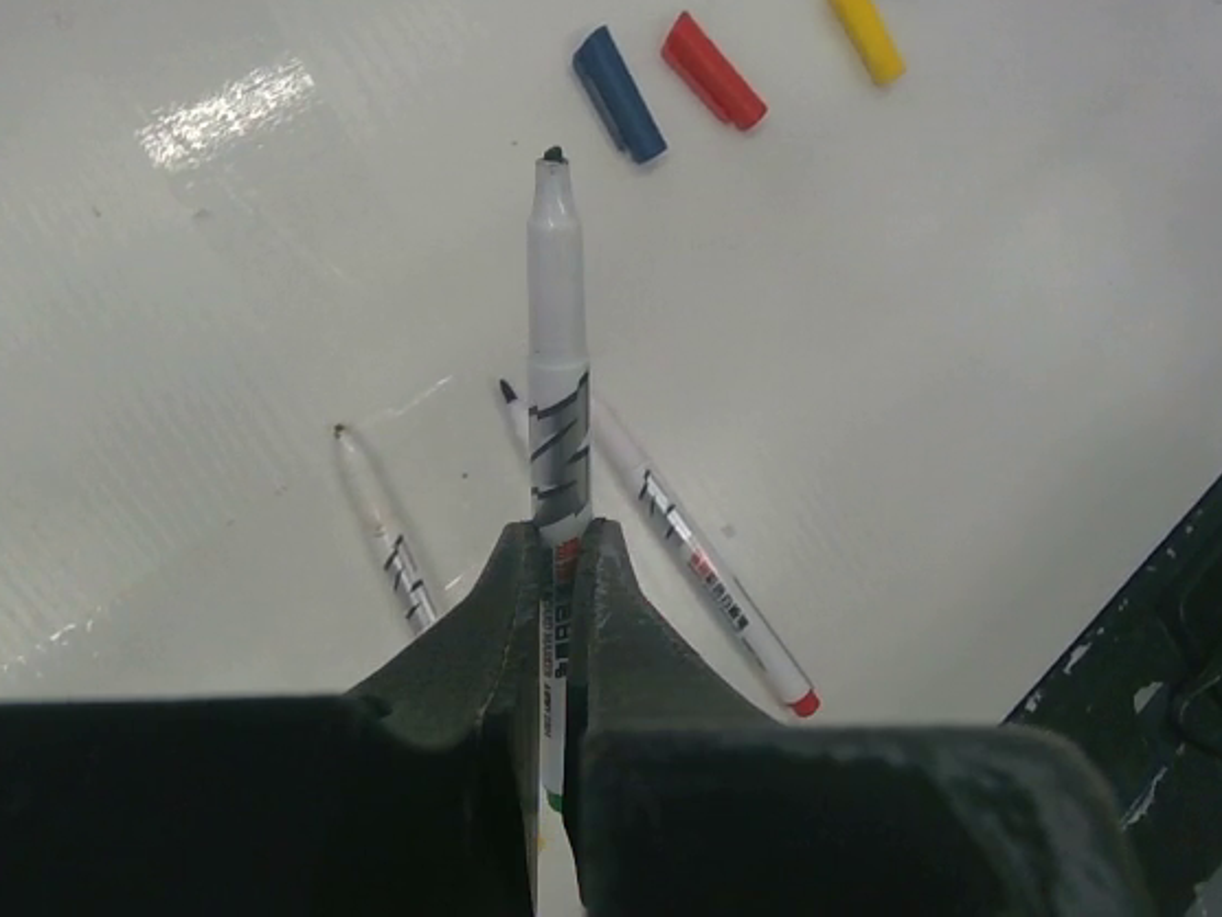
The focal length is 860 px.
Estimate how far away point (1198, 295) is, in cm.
37.0
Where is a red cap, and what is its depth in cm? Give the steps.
Pixel: (687, 49)
Endpoints: (671, 31), (755, 124)
Apparent size = sqrt((755 - 671)**2 + (124 - 31)**2) = 125 px
Physical size ~ 4.0 cm
Distance = focal length * physical size / apparent size = 860 * 4.0 / 125 = 27.5 cm
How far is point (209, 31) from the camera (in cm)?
22.4
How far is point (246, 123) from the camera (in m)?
0.226
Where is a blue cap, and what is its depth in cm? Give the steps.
Pixel: (600, 71)
Endpoints: (587, 41), (648, 160)
Apparent size = sqrt((648 - 587)**2 + (160 - 41)**2) = 134 px
Physical size ~ 4.0 cm
Distance = focal length * physical size / apparent size = 860 * 4.0 / 134 = 25.7 cm
